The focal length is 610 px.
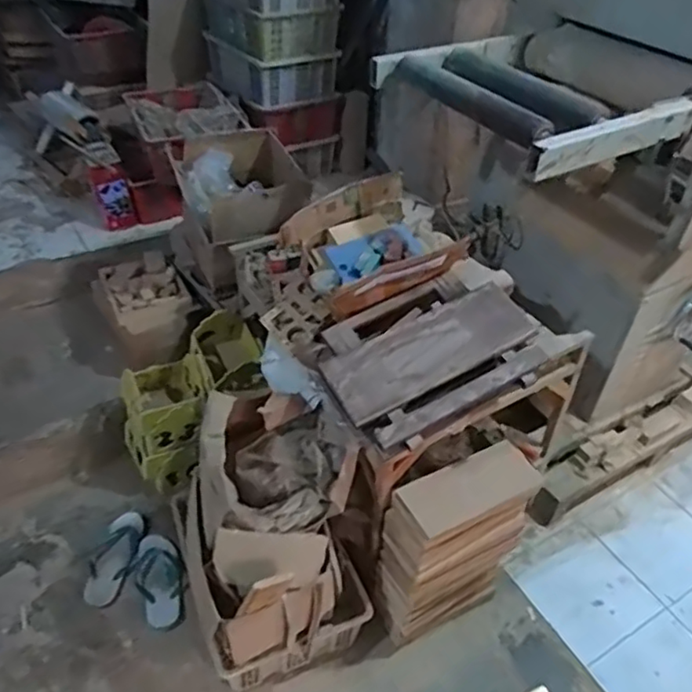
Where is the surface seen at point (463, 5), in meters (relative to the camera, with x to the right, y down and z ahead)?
(0.396, -1.147, 2.071)

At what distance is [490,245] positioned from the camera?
184.2cm

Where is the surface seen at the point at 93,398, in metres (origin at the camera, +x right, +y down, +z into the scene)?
(-0.686, 0.142, 1.673)

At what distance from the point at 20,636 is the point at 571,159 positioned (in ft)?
5.12

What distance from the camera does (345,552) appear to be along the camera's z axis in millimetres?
1479

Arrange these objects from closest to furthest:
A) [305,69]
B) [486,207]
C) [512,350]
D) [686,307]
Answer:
[512,350]
[686,307]
[486,207]
[305,69]

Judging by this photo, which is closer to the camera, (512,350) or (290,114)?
(512,350)

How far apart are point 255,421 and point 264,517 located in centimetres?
19.7

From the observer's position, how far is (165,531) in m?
1.62

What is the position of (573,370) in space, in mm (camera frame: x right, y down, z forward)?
(510, 55, 1376)

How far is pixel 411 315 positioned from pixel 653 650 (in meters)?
1.02

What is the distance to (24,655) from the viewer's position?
141.3cm

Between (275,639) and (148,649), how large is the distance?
1.253 feet

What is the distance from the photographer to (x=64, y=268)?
2.04 m

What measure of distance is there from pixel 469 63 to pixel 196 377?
1049 mm

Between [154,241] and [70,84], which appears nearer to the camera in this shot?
[154,241]

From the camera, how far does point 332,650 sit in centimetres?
142.3

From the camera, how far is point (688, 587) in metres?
1.60

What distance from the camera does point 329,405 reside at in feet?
4.26

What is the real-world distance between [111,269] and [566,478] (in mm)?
1424

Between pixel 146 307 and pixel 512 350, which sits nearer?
pixel 512 350

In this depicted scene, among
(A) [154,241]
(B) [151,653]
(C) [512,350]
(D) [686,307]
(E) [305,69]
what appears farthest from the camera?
(E) [305,69]

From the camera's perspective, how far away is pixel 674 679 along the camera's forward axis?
1428mm
